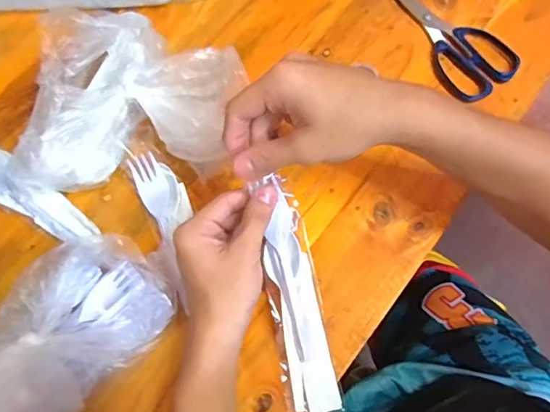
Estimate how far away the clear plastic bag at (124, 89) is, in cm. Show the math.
Opposite edges: (38, 79), (247, 79)
Real size: about 18.8 cm
Size in pixels = 247 - 38 = 209 px
Focal length: about 490 px
Depth = focal length * real size / size in pixels = 490 * 18.8 / 209 = 44.1 cm
